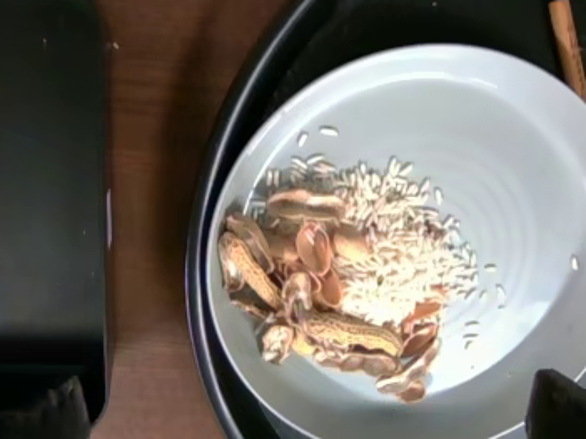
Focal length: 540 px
Operator: How far is the pale grey plate at (520, 159) from the end of the gripper fingers?
a: 0.09 m
b: 0.18 m
c: 0.04 m
d: 0.02 m
Robot: b
